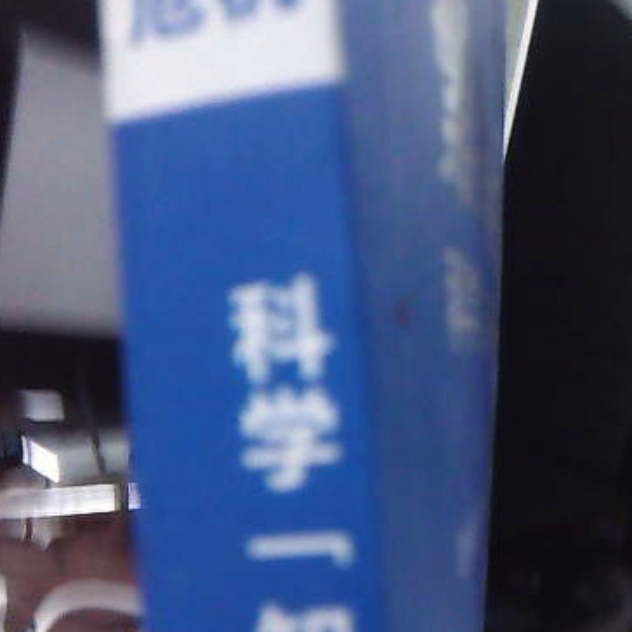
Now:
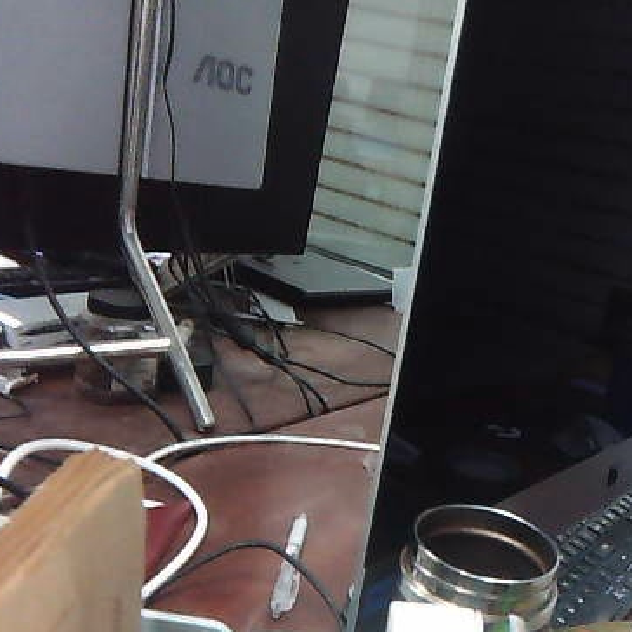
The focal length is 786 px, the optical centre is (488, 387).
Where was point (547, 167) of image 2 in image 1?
[566, 344]
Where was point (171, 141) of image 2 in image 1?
hidden
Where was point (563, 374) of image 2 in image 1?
[582, 531]
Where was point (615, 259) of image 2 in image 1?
[630, 421]
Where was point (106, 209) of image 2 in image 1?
hidden
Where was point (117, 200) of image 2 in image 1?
hidden
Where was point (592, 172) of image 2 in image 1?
[608, 346]
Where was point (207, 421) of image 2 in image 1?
hidden
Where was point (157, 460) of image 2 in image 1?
hidden
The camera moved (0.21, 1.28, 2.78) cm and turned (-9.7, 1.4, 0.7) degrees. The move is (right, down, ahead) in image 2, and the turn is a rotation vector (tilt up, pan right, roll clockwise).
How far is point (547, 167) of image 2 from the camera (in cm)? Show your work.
Match in image 1: (566, 344)
Lens distortion: small
Corrected for the turn = (566, 344) rotated by (9.7, -1.4, -0.7) degrees = (547, 207)
Parallax in y = 207 - 167 = 40 px
Pixels from centre = 207 - 387 = -180 px
Depth = (focal length * move down - pixels from centre * move ahead) / parallax = (786 * 1.28 - (-180) * 2.78) / 40 = (1006.08 - (-500.4)) / 40 = 1506.48 / 40 = 37.7 cm
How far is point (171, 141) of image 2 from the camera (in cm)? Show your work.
Match in image 1: hidden, so can't triangulate
Estimated depth: about 80.2 cm
